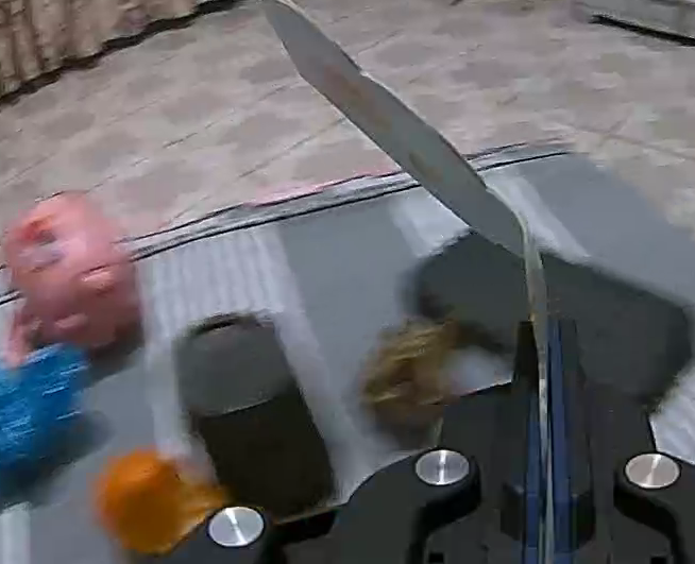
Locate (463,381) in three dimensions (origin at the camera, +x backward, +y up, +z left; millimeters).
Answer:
(-327, -51, -57)

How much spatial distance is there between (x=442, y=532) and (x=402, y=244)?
345 millimetres

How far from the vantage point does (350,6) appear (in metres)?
2.429

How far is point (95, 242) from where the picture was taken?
0.354 m

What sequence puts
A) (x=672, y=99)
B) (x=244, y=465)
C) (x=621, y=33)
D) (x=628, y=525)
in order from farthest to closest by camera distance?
(x=621, y=33) > (x=672, y=99) > (x=244, y=465) > (x=628, y=525)

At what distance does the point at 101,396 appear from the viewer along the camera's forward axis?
0.349 meters

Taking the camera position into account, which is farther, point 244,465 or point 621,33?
point 621,33

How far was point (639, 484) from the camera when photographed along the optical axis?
73mm

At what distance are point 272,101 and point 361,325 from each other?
152.5 cm

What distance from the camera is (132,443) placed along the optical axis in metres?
0.324

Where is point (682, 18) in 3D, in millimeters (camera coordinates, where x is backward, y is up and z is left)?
(-1778, 843, -1049)

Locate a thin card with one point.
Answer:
[397,132]

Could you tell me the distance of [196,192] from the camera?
1457 millimetres

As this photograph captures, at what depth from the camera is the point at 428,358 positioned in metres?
0.295

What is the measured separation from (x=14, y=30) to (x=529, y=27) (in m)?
1.827

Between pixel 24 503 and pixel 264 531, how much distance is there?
0.289 metres

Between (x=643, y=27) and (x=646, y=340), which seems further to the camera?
(x=643, y=27)

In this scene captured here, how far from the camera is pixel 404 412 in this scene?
0.299 meters
